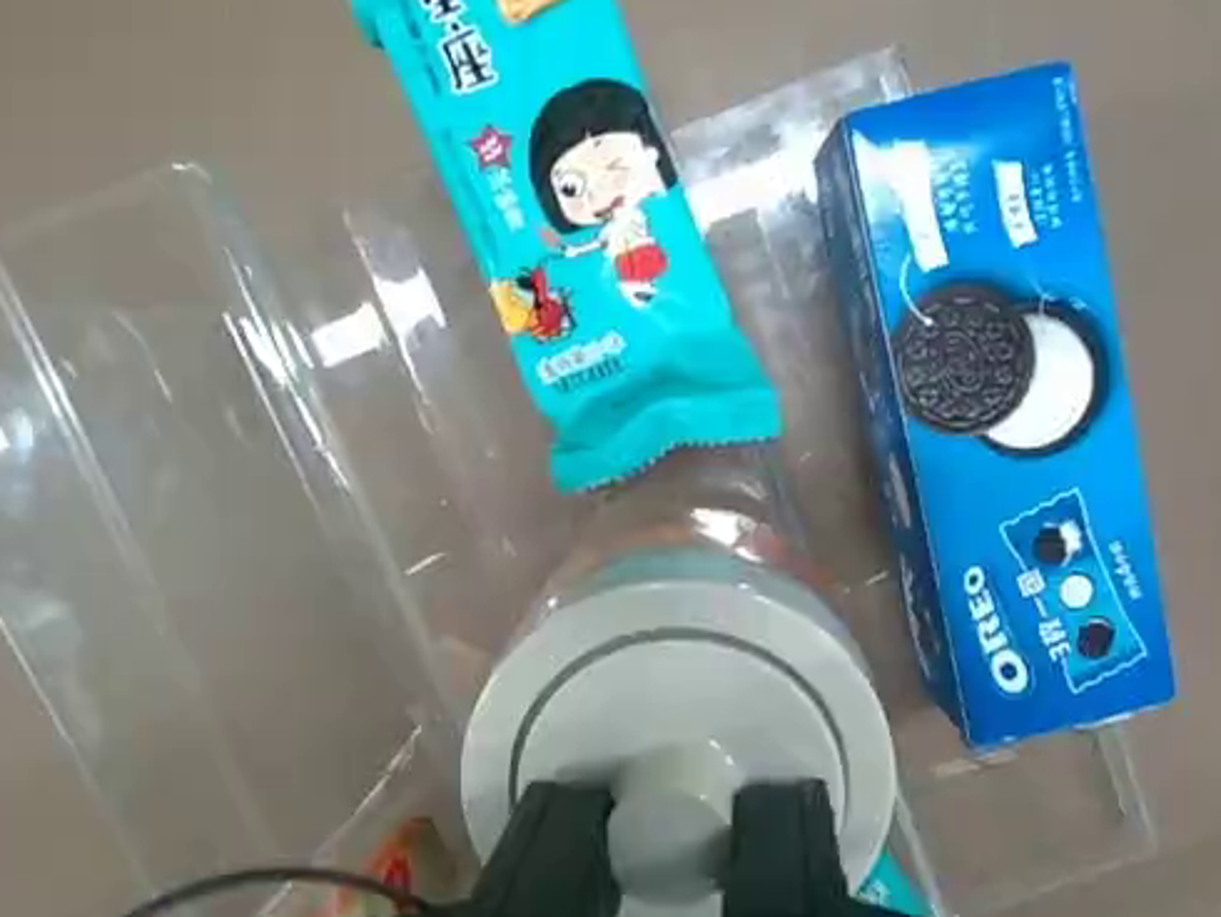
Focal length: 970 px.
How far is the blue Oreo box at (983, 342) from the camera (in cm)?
25.9
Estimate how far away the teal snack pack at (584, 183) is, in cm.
20.3
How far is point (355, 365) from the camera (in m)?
0.323
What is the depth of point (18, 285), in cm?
31.2
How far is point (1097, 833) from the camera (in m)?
0.369
